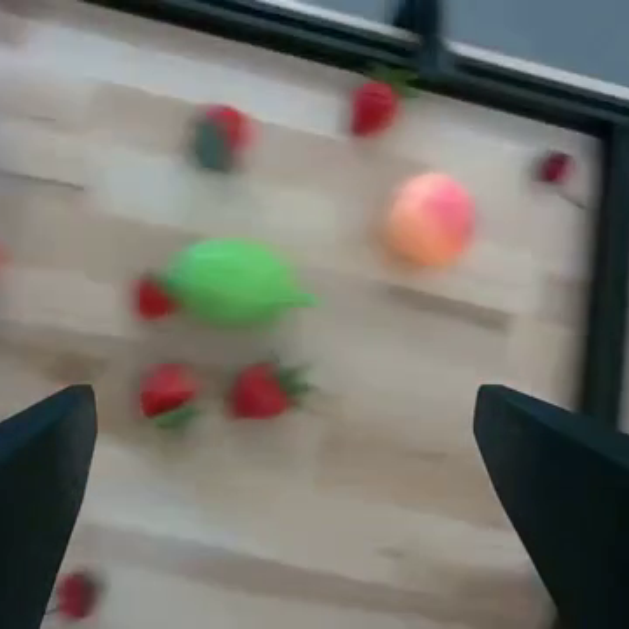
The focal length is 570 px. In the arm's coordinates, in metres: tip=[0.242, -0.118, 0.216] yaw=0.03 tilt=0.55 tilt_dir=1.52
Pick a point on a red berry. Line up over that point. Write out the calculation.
Red berry: pixel (374, 96)
Spot straight below the gripper: (249, 419)
Gap right in the picture ≈ 0.078 m
Gap up in the picture ≈ 0.199 m
Picture right, in the arm's axes = (cos(yaw), sin(yaw)) = (cos(0.03), sin(0.03)) = (1.000, 0.030)
Picture up, in the arm's axes = (-sin(yaw), cos(yaw)) = (-0.030, 1.000)
Move = gap right × picture right + gap up × picture up = 0.078 × (1.000, 0.030) + 0.199 × (-0.030, 1.000) = (0.072, 0.201) m
Goal = tip + move = (0.242, -0.118) + (0.072, 0.201) = (0.314, 0.083) m
Distance to move = √(0.072² + 0.201²) = 0.214 m
Lined up to begin with (within 0.02 m)? 0.214 ≥ 0.02, so no
